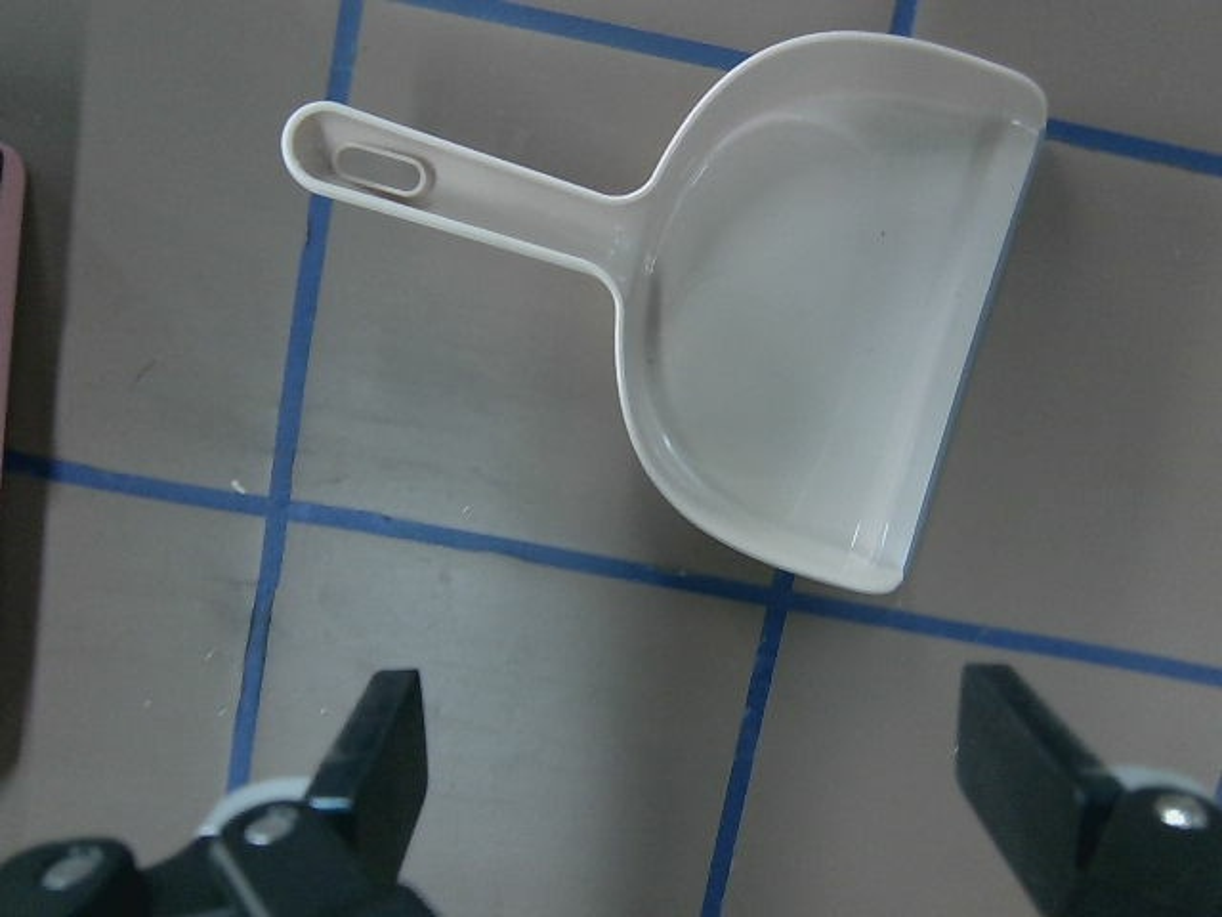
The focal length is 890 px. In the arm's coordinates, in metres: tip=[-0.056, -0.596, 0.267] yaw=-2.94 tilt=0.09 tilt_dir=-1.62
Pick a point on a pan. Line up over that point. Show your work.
Pan: at (799, 266)
Spot straight below the gripper: (655, 492)
Gap right in the image ≈ 0.067 m
Gap up in the image ≈ 0.095 m
Image right, in the arm's axes = (cos(yaw), sin(yaw)) = (cos(-2.94), sin(-2.94)) = (-0.980, -0.200)
Image up, in the arm's axes = (-sin(yaw), cos(yaw)) = (0.200, -0.980)
Move = gap right × image right + gap up × image up = 0.067 × (-0.980, -0.200) + 0.095 × (0.200, -0.980) = (-0.047, -0.107) m
New position = tip + move = (-0.056, -0.596) + (-0.047, -0.107) = (-0.103, -0.703) m
Distance to move = √((-0.047)² + (-0.107)²) = 0.117 m
Lined up to begin with (within 0.02 m)? 0.117 ≥ 0.02, so no
